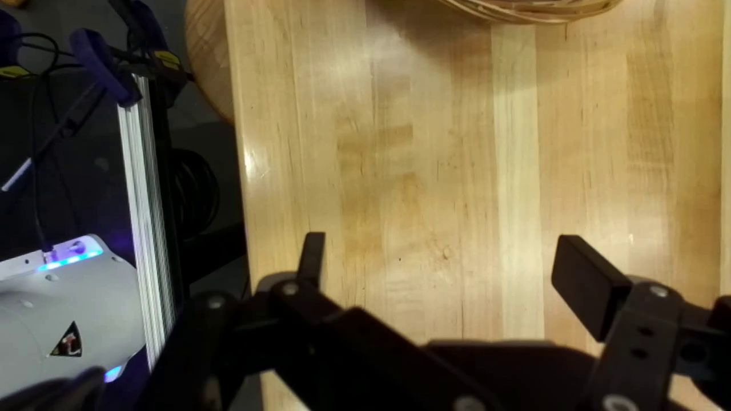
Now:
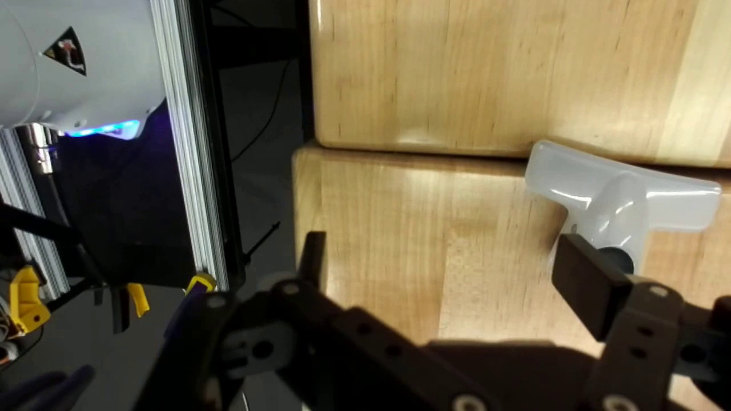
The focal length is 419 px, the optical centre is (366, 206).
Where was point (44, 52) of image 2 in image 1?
[51, 353]
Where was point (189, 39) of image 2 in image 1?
[169, 297]
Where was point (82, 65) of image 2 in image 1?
[79, 349]
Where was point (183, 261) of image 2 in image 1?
out of view
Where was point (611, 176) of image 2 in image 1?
out of view
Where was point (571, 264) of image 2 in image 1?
on the gripper
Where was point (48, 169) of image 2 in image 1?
out of view
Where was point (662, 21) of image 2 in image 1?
hidden
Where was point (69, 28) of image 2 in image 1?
[72, 323]
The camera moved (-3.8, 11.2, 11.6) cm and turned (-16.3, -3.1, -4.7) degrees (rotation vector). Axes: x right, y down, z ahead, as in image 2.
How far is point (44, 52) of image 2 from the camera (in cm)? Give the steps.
Same point in image 1: (51, 353)
Lens distortion: small
With the camera's turn undone = (51, 353) rotated by (16.3, 3.1, 4.7) degrees = (93, 203)
Disparity in y = 203 − 52 = 151 px
Pixels from centre = 203 − 206 = -3 px
Depth = (focal length × move down − pixels from centre × move ahead) / disparity = (419 × 11.2 − (-3) × 11.6) / 151 = (4692.8 − (-34.8)) / 151 = 4727.6 / 151 = 31.3 cm
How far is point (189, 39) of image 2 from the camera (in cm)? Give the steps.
Same point in image 1: (169, 297)
Lens distortion: small
With the camera's turn undone = (169, 297) rotated by (16.3, 3.1, 4.7) degrees = (197, 161)
Disparity in y = 161 − 39 = 122 px
Pixels from centre = 161 − 206 = -45 px
Depth = (focal length × move down − pixels from centre × move ahead) / disparity = (419 × 11.2 − (-45) × 11.6) / 122 = (4692.8 − (-522)) / 122 = 5214.8 / 122 = 42.7 cm
